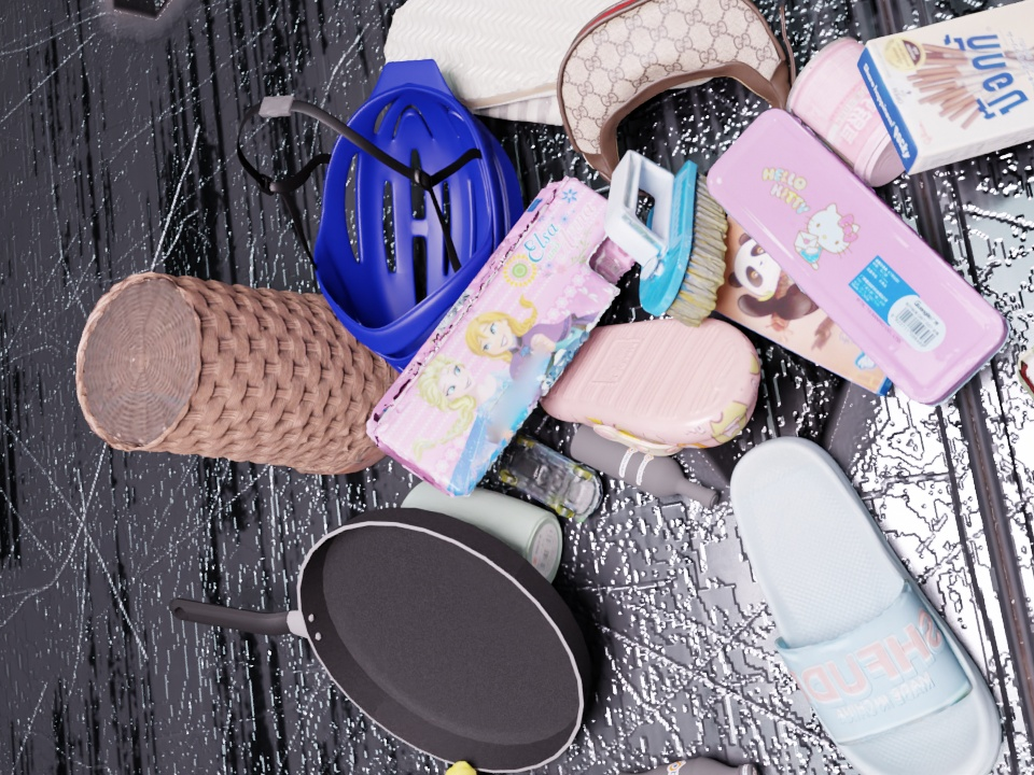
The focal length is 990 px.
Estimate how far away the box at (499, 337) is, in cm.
67.4
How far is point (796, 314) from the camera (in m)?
0.647
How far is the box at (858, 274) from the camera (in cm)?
61.8
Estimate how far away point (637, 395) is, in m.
0.643
